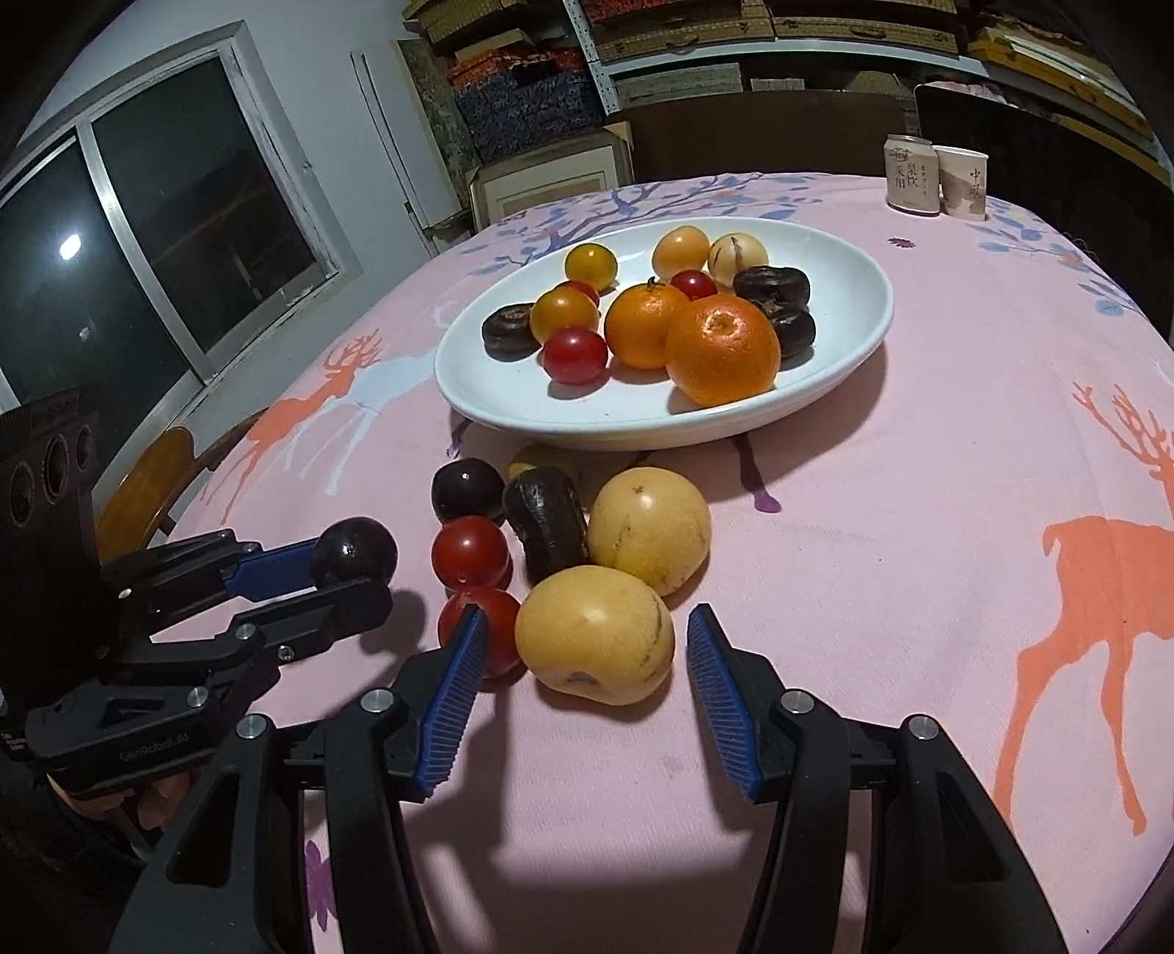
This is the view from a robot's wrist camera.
Carrying the dark fruit at pixel (467, 488) to the orange at pixel (723, 346) means a horizontal move to the right in the frame.
To be in the horizontal centre of the wrist-camera image, the plate at pixel (841, 316) would need to be nudged to the left.
Going from the dark fruit at pixel (467, 488) to the pale yellow fruit at pixel (593, 630) in camera left/right, up/down and forward/back terms: 5 centimeters right, 4 centimeters down and 7 centimeters back.
the orange at pixel (723, 346) is the destination; in depth from the camera, the pale yellow fruit at pixel (593, 630) goes farther
In distance from the camera, the plate at pixel (841, 316) compared with the pale yellow fruit at pixel (593, 630) is farther.
For the plate at pixel (841, 316) versus the dark fruit at pixel (467, 488) in the camera frame, the vertical direction is up.
the on-screen vertical direction for getting the orange at pixel (723, 346) to the pale yellow fruit at pixel (593, 630) is down
